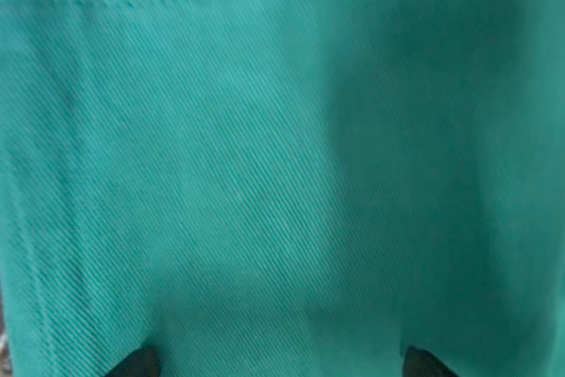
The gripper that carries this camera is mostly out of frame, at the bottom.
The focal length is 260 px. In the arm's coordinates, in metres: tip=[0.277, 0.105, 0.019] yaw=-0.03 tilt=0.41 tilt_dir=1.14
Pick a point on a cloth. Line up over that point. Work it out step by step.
Cloth: pixel (294, 180)
Where the gripper would land: (278, 354)
Offset right in the picture ≈ 0.005 m
Offset up in the picture ≈ 0.062 m
Picture right, in the arm's axes = (cos(yaw), sin(yaw)) = (cos(-0.03), sin(-0.03)) = (1.000, -0.030)
Picture up, in the arm's axes = (-sin(yaw), cos(yaw)) = (0.030, 1.000)
Move = offset right × picture right + offset up × picture up = 0.005 × (1.000, -0.030) + 0.062 × (0.030, 1.000) = (0.007, 0.062) m
Target = tip + move = (0.277, 0.105) + (0.007, 0.062) = (0.284, 0.167) m
Distance to move = √(0.007² + 0.062²) = 0.062 m
Already lined up (within 0.02 m)? 0.062 ≥ 0.02, so no
